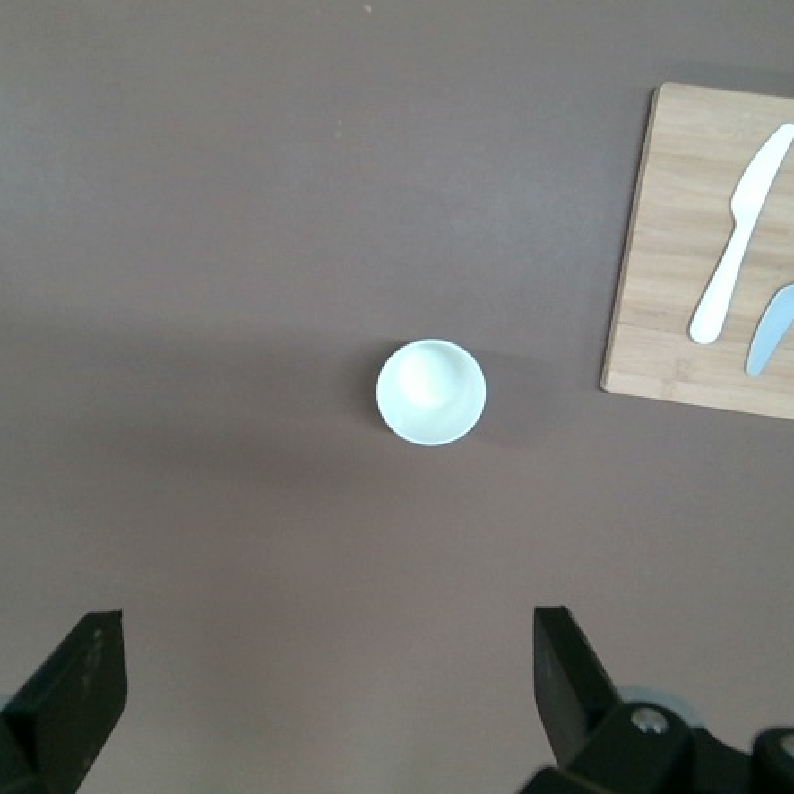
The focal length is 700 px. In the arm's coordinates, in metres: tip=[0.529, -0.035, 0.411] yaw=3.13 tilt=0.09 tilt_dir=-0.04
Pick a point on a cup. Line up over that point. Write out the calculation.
Cup: at (432, 386)
Spot straight below the gripper: (398, 388)
Error right in the picture ≈ 0.027 m
Error up in the picture ≈ 0.000 m
Picture right, in the arm's axes = (cos(yaw), sin(yaw)) = (cos(3.13), sin(3.13)) = (-1.000, 0.012)
Picture up, in the arm's axes = (-sin(yaw), cos(yaw)) = (-0.012, -1.000)
Move = error right × picture right + error up × picture up = 0.027 × (-1.000, 0.012) + 0.000 × (-0.012, -1.000) = (-0.027, 0.000) m
Goal = tip + move = (0.529, -0.035) + (-0.027, 0.000) = (0.502, -0.035) m
Distance to move = √((-0.027)² + 0.000²) = 0.027 m
Lined up to begin with (within 0.02 m)? 0.027 ≥ 0.02, so no
